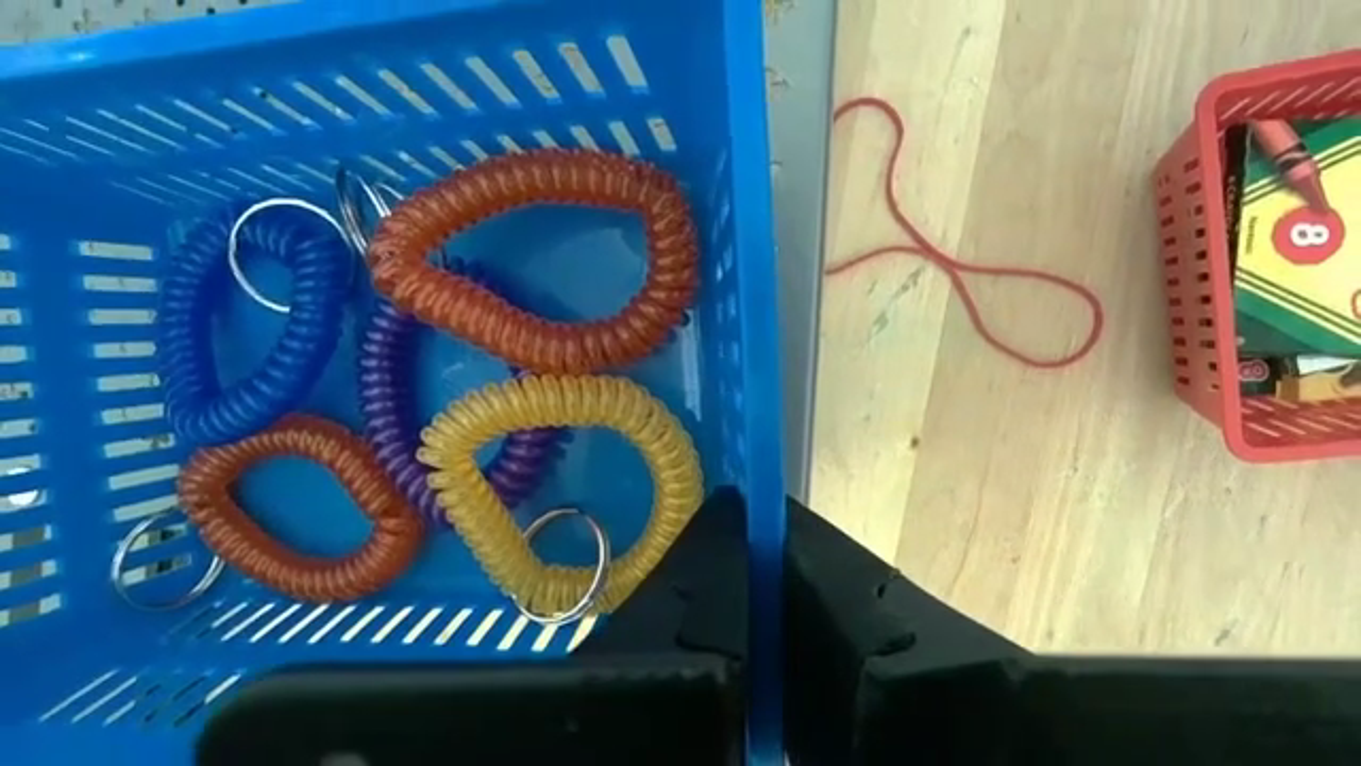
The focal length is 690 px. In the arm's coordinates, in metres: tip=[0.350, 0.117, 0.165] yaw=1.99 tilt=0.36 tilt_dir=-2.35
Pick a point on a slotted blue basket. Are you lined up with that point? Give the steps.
Slotted blue basket: at (426, 86)
Where the gripper would land: (769, 430)
Error right in the picture ≈ -0.065 m
Error up in the picture ≈ 0.079 m
Picture right, in the arm's axes = (cos(yaw), sin(yaw)) = (cos(1.99), sin(1.99)) = (-0.407, 0.913)
Picture up, in the arm's axes = (-sin(yaw), cos(yaw)) = (-0.913, -0.407)
Move = error right × picture right + error up × picture up = -0.065 × (-0.407, 0.913) + 0.079 × (-0.913, -0.407) = (-0.046, -0.091) m
Target = tip + move = (0.350, 0.117) + (-0.046, -0.091) = (0.304, 0.026) m
Length of the move = √((-0.046)² + (-0.091)²) = 0.102 m
Lined up (within 0.02 m)? 0.102 ≥ 0.02, so no
